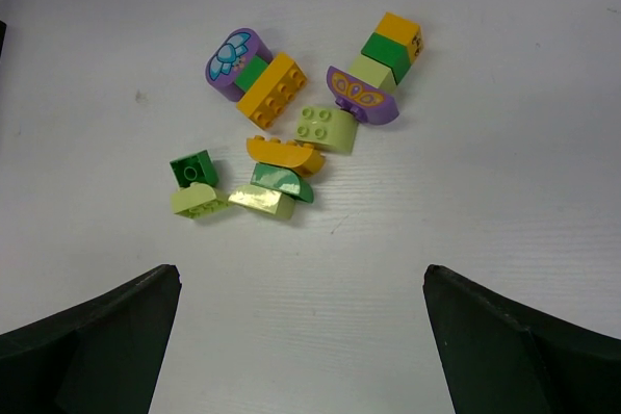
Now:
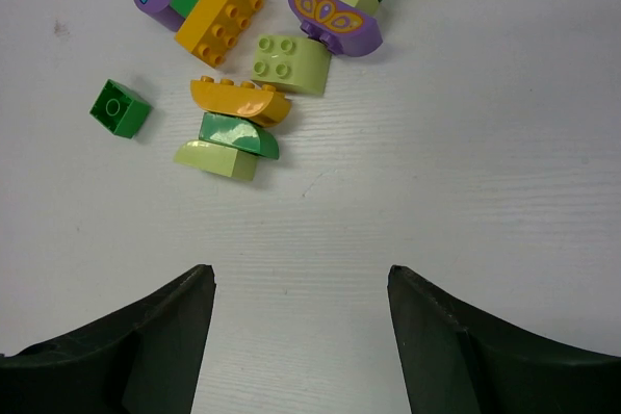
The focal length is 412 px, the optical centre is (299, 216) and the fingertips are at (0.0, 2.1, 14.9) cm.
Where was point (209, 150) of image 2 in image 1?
[257, 192]
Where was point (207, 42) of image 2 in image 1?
[261, 110]
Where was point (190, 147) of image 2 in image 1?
[242, 189]
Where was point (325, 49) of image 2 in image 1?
[353, 118]
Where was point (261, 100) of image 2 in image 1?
[302, 155]
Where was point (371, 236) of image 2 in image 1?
[389, 267]
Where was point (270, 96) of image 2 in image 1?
[310, 152]
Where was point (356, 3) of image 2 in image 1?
[379, 85]
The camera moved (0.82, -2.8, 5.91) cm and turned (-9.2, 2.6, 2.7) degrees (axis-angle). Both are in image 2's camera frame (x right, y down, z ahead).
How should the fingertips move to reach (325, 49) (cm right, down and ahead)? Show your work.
In image 1: (353, 118)
Lens distortion: small
Corrected for the turn = (353, 118) rotated by (9.2, -2.6, -2.7) degrees = (330, 43)
Shift in y = 43 - 49 = -6 px, too small to triangulate
Depth by eye ~ 26.9 cm
Right of the camera = (x - centre x) * depth / focal length = (325 - 299) * 26.9 / 412 = 1.7 cm
Down from the camera = (y - centre y) * depth / focal length = (49 - 216) * 26.9 / 412 = -10.9 cm
Offset = (right, down, depth) - fingertips = (1.7, -10.9, 26.9) - (0.0, 2.1, 14.9) = (1.7, -13.0, 12.0) cm
Is that point where the fingertips would close? no
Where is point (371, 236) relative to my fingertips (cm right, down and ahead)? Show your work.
In image 1: (389, 267)
Lens distortion: small
Corrected for the turn = (389, 267) rotated by (9.2, -2.6, -2.7) degrees = (370, 197)
Shift in y = 197 - 236 = -39 px
Pixels from centre = 197 - 216 = -19 px
Depth = (focal length * move down - pixels from centre * move ahead) / shift = (412 * (-2.8) - (-19) * 5.91) / (-39) = (-1153.6 - (-112.29)) / (-39) = -1041.31 / (-39) = 26.7 cm
Right of the camera = (x - centre x) * depth / focal length = (371 - 299) * 26.7 / 412 = 4.7 cm
Down from the camera = (y - centre y) * depth / focal length = (236 - 216) * 26.7 / 412 = 1.3 cm
Offset = (right, down, depth) - fingertips = (4.7, 1.3, 26.7) - (0.0, 2.1, 14.9) = (4.7, -0.8, 11.8) cm
Is that point where the fingertips would close? no
